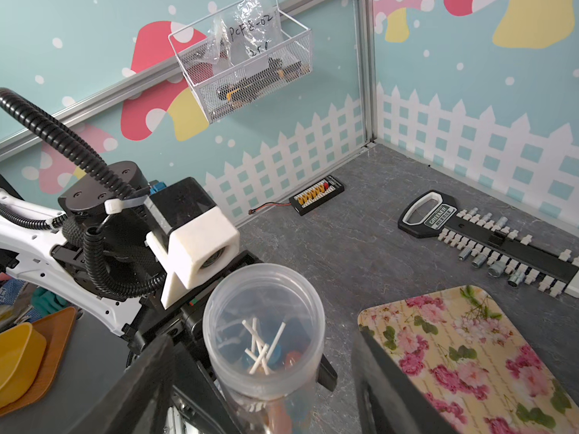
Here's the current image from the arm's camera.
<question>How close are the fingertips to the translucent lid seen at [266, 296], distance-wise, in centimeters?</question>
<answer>around 3.7 cm</answer>
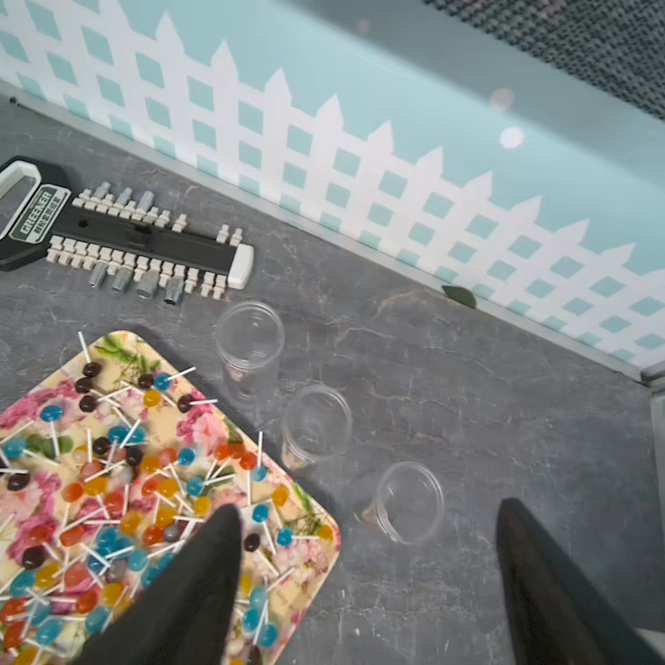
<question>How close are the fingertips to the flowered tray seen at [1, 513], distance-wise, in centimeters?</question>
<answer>around 36.7 cm</answer>
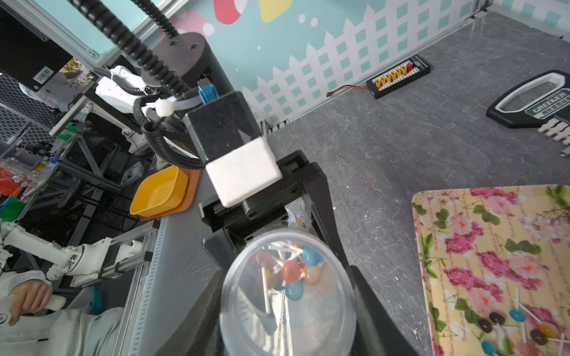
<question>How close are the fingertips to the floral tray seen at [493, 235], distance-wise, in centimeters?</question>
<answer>around 38.4 cm</answer>
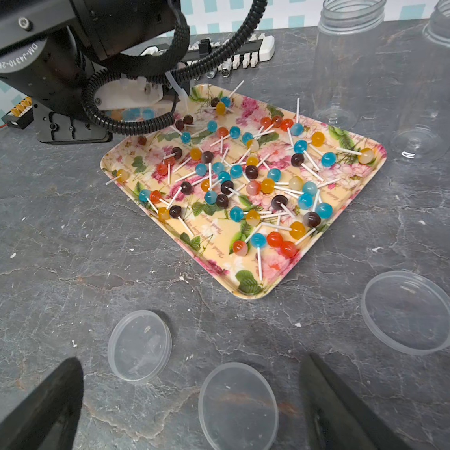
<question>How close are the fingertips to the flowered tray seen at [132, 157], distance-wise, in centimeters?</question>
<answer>around 34.4 cm</answer>
